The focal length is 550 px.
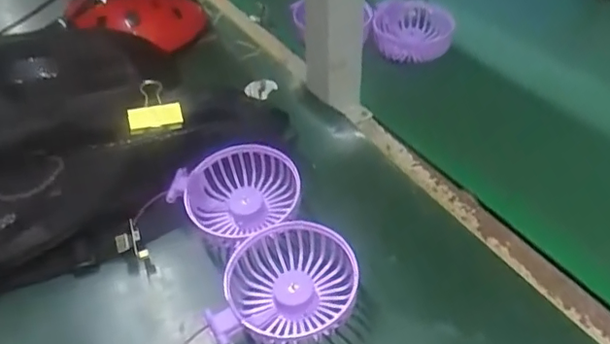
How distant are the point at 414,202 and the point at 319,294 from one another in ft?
0.390

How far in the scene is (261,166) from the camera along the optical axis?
452 mm

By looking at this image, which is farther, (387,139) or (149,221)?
(387,139)

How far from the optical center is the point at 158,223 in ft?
1.433

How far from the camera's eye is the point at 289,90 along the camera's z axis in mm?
563

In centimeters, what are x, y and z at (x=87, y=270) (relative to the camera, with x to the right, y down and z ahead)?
(-16.6, 7.5, 41.9)

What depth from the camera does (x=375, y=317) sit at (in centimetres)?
37.8

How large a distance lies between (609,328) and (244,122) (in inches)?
12.20

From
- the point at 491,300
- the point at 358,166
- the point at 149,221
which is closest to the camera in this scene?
the point at 491,300

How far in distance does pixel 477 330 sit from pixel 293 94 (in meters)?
0.295

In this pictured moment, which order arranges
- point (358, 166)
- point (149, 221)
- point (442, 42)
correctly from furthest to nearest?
point (442, 42) → point (358, 166) → point (149, 221)

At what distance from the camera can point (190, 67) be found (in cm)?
56.8

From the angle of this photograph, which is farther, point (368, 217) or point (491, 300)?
point (368, 217)

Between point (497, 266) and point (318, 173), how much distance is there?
0.170 m

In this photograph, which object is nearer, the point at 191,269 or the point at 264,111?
the point at 191,269

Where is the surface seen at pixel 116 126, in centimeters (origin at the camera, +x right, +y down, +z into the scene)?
(-15.0, -3.6, 43.7)

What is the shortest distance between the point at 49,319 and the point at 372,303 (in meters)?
0.233

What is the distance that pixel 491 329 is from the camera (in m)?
0.365

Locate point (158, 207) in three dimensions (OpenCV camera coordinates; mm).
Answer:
(-117, 28, 438)

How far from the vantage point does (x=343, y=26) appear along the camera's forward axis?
461mm

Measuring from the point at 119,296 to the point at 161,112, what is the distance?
14.3 centimetres

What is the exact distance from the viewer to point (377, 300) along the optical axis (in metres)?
0.386

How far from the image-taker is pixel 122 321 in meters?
0.392
